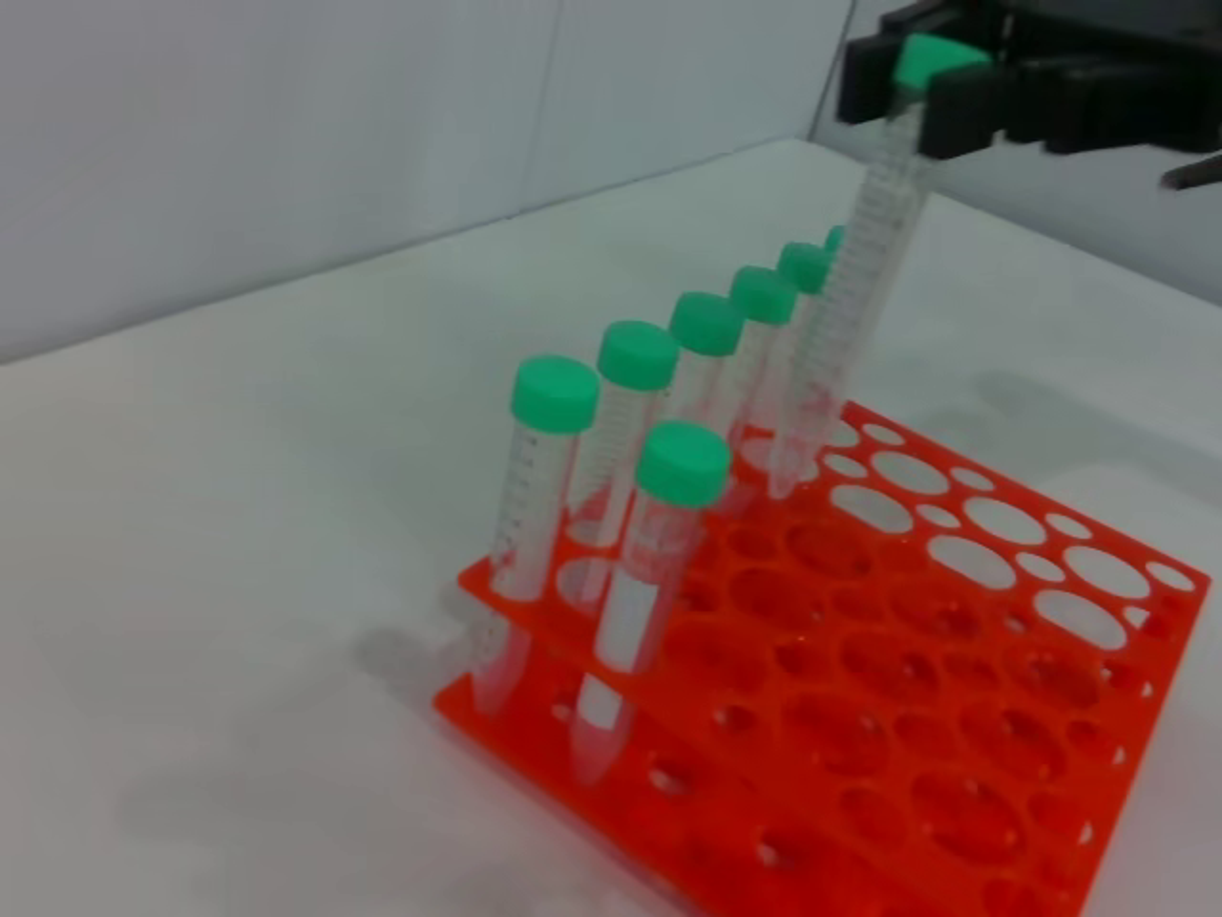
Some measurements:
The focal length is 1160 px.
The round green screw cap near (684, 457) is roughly 0.7 inches across.
